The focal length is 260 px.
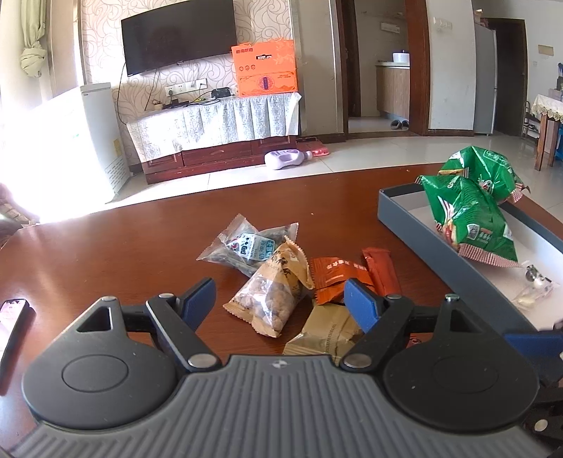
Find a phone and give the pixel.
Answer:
[14,317]

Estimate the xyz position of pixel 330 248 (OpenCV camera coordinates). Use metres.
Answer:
(0.059, 0.032, 0.292)

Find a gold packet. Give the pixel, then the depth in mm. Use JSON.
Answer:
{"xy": [327, 331], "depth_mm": 169}

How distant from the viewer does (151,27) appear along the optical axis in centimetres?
144.6

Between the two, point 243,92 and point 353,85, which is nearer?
point 243,92

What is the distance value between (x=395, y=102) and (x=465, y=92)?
37.48 inches

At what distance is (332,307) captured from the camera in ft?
0.622

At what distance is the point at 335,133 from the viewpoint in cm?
224.5

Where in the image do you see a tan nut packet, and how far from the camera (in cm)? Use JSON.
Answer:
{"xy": [271, 296], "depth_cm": 20.1}

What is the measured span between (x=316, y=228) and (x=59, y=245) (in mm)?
450

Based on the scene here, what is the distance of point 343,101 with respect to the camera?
6.874ft

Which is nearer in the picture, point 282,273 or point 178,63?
point 282,273

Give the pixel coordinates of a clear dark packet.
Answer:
(246, 247)

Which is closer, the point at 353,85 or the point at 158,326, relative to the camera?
the point at 158,326

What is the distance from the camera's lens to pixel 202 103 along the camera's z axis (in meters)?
1.647

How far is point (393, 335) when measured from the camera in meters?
0.071

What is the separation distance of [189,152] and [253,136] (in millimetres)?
480

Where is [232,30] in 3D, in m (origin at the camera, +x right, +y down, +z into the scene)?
(-0.364, -1.471, 1.606)

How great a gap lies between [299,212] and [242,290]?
0.173 metres

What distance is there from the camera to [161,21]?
1438 mm

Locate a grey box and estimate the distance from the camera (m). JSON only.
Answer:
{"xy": [422, 243], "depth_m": 0.246}

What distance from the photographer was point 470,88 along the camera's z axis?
83.95 inches
